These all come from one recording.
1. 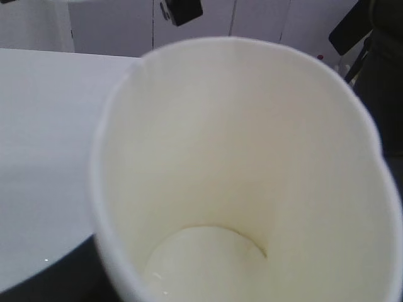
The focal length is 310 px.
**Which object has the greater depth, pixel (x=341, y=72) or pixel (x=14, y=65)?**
Pixel (x=341, y=72)

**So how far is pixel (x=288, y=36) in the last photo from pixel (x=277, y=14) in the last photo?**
0.17 m

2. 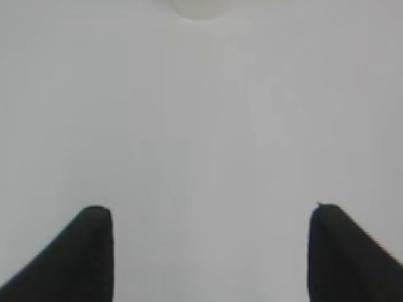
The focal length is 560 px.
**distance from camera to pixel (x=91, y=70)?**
0.45 m

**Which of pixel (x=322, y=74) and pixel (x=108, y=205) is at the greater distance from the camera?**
Pixel (x=322, y=74)

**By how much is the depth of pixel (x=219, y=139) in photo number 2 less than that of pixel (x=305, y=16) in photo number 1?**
1.39 m

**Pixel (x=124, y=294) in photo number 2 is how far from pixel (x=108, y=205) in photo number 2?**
0.06 m

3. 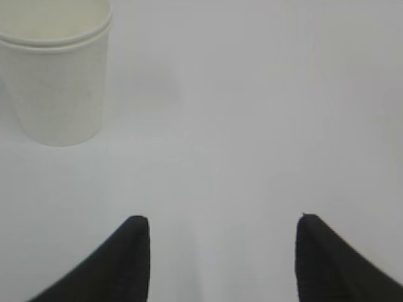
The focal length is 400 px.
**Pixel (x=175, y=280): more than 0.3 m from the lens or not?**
No

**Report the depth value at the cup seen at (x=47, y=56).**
0.21 m

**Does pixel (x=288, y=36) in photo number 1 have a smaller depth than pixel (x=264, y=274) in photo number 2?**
No

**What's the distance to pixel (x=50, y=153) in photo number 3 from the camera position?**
0.26 m

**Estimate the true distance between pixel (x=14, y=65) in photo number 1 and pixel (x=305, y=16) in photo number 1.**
1.75 m

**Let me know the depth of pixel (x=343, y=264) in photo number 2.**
0.10 m

